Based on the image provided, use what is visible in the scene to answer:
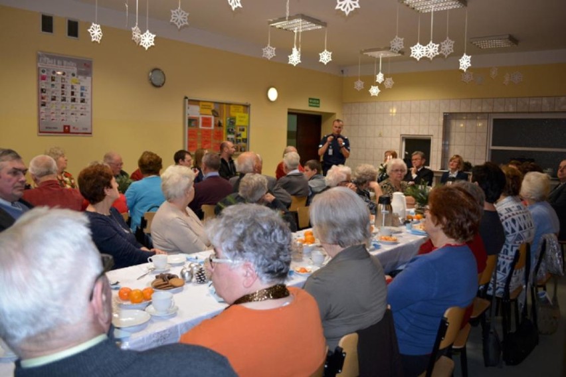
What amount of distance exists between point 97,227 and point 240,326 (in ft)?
6.45

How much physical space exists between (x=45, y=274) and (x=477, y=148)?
9.42 m

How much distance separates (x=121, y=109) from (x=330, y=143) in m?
3.84

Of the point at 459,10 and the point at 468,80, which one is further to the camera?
the point at 468,80

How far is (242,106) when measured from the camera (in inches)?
326

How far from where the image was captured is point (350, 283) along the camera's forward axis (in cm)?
182

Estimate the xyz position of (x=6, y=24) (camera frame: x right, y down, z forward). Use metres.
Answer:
(-3.25, -1.93, 5.27)

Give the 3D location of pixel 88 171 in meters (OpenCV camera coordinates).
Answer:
(-1.29, -0.11, 2.96)

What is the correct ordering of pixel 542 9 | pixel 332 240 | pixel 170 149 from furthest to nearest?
1. pixel 170 149
2. pixel 542 9
3. pixel 332 240

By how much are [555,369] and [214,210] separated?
3216mm

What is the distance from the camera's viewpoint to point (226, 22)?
269 inches

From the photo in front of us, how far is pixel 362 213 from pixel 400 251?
5.44ft

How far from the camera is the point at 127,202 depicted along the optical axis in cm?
471

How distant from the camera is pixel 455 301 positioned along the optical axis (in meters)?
2.11

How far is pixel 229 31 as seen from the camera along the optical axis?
7.42 m

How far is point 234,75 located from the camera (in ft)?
26.4

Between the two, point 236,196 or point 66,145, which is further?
point 66,145

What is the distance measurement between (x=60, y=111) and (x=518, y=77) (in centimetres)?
743

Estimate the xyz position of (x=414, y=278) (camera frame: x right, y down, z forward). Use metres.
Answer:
(0.62, 0.42, 2.11)

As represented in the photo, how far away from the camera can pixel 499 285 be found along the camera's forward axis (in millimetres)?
3482

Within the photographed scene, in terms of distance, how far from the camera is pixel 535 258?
3881 millimetres

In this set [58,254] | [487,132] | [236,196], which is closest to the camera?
[58,254]
